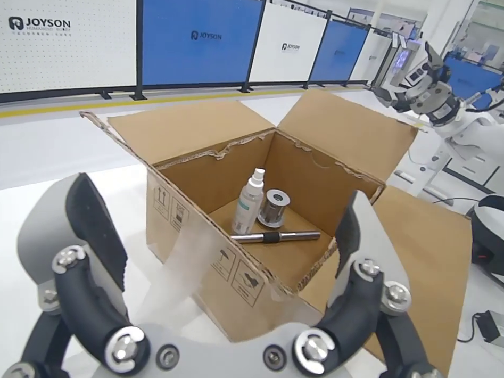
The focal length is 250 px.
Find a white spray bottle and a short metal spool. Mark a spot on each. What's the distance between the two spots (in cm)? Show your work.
White spray bottle: pixel (247, 200), depth ≈ 44.2 cm
Short metal spool: pixel (275, 208), depth ≈ 47.7 cm
Gap across the image ≈ 5.9 cm
Depth gap = 47.7 - 44.2 = 3.5 cm
Straight-line distance = √(gap across the image² + depth gap²) = √(5.9² + 3.5²) = 6.9 cm
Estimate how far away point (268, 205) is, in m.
0.482
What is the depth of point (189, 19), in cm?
246.4
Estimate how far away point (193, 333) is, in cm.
32.6
